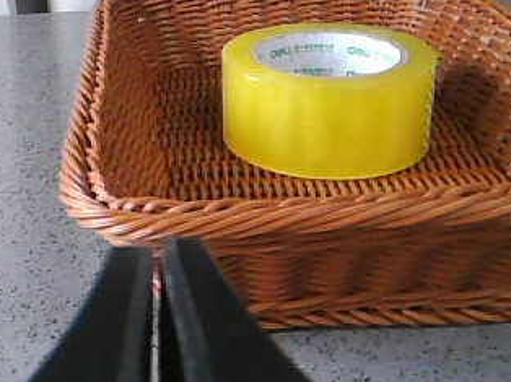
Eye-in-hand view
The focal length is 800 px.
Give me the depth of the tape at <324, 99>. Report lengths in centimeters.
about 38.1cm
need width of the tape at <324, 99>
Report lengths in centimeters.
about 10.6cm
